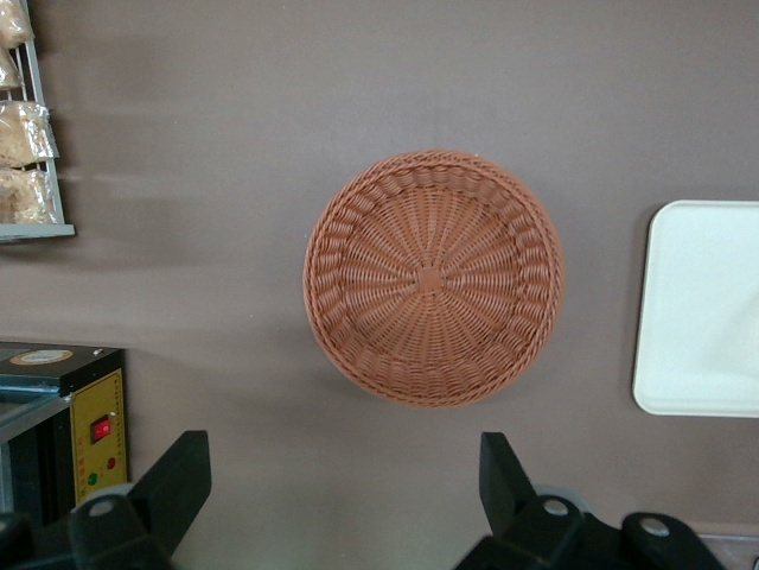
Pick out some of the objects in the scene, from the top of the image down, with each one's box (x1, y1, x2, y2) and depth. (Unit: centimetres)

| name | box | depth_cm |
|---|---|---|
| gray wire rack | [0, 0, 75, 242] | 54.7 |
| brown wicker basket | [304, 150, 563, 407] | 56.0 |
| plastic-wrapped bread | [0, 169, 62, 223] | 53.8 |
| white plastic tray | [633, 201, 759, 417] | 57.0 |
| black and yellow machine | [0, 342, 129, 526] | 49.5 |

